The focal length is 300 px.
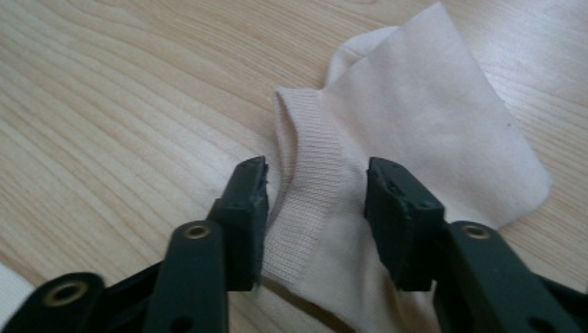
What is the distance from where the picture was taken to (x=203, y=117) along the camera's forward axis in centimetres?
12.7

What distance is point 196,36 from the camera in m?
0.149

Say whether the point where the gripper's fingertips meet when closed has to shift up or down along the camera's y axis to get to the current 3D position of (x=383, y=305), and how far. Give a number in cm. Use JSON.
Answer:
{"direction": "down", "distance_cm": 3.1}

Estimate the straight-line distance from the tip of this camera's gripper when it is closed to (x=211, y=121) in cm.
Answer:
5.3

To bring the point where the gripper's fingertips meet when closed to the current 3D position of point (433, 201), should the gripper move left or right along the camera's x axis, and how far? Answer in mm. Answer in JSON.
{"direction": "right", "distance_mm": 23}

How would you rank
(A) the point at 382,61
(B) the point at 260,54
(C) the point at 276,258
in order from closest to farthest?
(C) the point at 276,258
(A) the point at 382,61
(B) the point at 260,54

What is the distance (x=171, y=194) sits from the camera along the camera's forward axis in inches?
4.35

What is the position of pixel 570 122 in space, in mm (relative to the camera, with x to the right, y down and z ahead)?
(124, -20, 133)

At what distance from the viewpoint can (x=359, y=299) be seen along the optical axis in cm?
9.1

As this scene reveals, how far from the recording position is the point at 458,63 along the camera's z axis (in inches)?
4.35

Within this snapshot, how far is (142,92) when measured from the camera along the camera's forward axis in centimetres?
13.2

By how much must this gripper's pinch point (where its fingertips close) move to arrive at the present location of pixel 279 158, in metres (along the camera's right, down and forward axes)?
(-0.014, -0.012, 0.006)

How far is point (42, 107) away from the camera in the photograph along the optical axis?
126 millimetres

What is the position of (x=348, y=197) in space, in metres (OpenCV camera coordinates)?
(0.016, 0.009, 0.088)

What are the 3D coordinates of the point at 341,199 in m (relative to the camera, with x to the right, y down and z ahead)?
(0.015, 0.009, 0.090)

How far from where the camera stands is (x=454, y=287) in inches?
2.46

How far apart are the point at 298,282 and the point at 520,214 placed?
80 millimetres

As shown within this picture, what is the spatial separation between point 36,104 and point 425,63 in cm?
15.8

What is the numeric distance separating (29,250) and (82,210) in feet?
0.062

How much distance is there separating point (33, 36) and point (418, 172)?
0.185 meters

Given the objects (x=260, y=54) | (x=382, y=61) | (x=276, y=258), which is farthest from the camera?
(x=260, y=54)

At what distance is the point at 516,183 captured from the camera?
0.103 metres

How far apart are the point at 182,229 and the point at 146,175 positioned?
0.185 ft

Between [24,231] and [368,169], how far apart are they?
0.382 feet

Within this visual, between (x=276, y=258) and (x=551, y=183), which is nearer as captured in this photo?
(x=276, y=258)

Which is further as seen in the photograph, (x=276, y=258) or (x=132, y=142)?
(x=132, y=142)

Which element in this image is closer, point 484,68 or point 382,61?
point 382,61
